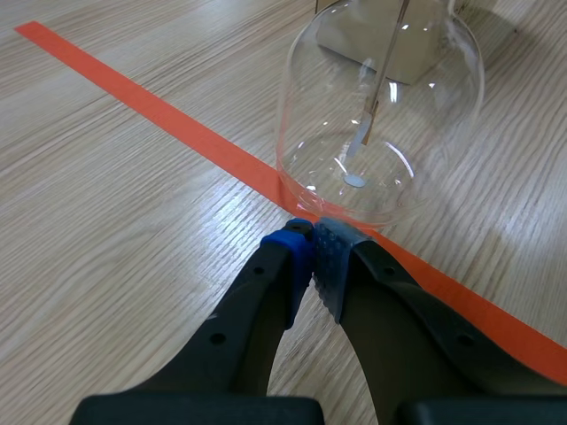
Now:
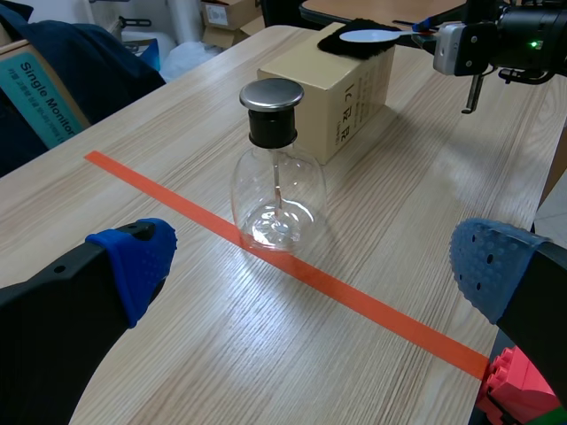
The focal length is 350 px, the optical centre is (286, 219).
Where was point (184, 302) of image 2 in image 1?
[170, 306]
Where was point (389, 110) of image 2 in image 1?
[500, 19]
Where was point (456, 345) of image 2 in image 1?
out of view
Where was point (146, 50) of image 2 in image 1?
out of view
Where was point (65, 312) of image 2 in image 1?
on the gripper
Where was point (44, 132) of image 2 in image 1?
out of view
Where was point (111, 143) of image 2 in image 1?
[62, 15]
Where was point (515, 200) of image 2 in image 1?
out of view
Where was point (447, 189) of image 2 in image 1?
out of view
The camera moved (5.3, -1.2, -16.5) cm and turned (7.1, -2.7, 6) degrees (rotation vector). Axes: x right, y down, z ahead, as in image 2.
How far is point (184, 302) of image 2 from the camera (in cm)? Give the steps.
Match in image 1: (170, 306)
Lens distortion: small
With the camera's turn undone = (170, 306) rotated by (-7.1, 2.7, -6) degrees = (196, 363)
Disparity in y = 363 - 302 = 61 px
Pixels from centre = 363 - 219 = 144 px
Depth = (focal length * move down - pixels from centre * move ahead) / disparity = (350 * (-1.2) - 144 * (-16.5)) / 61 = (-420 - (-2376)) / 61 = 1956 / 61 = 32.1 cm
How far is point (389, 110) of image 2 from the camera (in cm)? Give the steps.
Match in image 1: (500, 19)
Lens distortion: small
With the camera's turn undone = (500, 19) rotated by (-7.1, 2.7, -6) degrees = (489, 48)
Disparity in x = 489 - 389 = 100 px
Pixels from centre = 489 - 286 = 203 px
Depth = (focal length * move right - pixels from centre * move ahead) / disparity = (350 * 5.3 - 203 * (-16.5)) / 100 = (1855 - (-3349.5)) / 100 = 5204.5 / 100 = 52.0 cm
